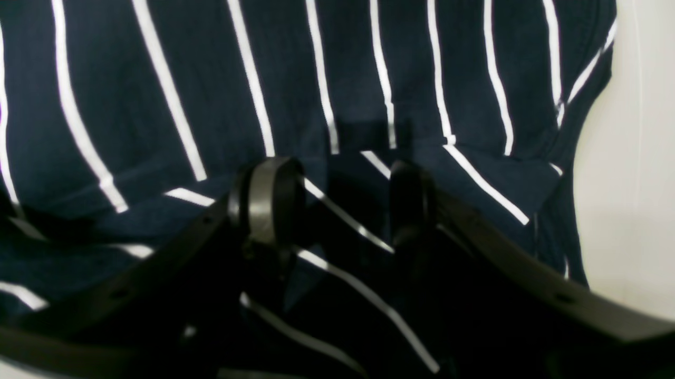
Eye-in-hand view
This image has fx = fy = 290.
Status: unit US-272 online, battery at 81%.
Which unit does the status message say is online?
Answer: The unit online is US-272.
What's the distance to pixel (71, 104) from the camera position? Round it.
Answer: 11 cm
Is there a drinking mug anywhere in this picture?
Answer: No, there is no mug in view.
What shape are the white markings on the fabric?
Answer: Long, thin stripes
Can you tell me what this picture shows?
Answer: A dark gripper with two blurry fingers reaches over a folded dark navy cloth with white stripes, lying on a pale surface.
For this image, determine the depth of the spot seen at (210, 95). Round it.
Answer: 12 cm
